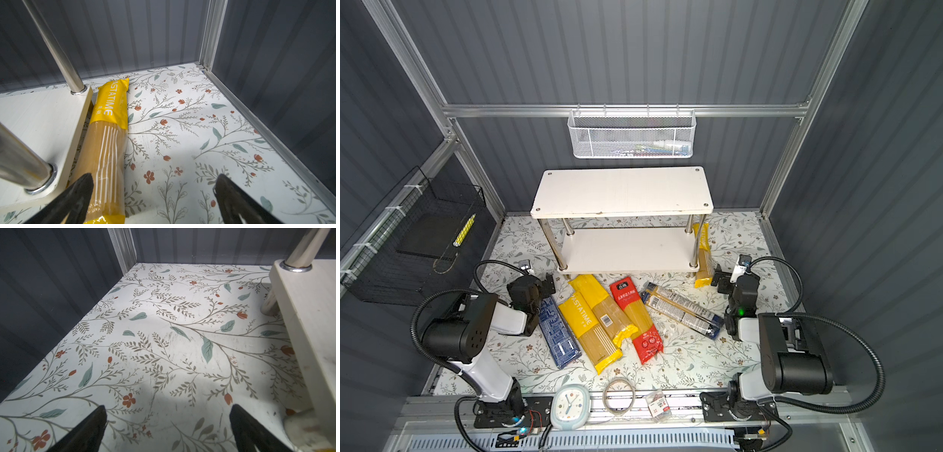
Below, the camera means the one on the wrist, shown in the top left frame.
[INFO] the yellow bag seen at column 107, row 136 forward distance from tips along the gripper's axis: 101 mm
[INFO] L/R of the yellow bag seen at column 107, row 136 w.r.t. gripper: Left
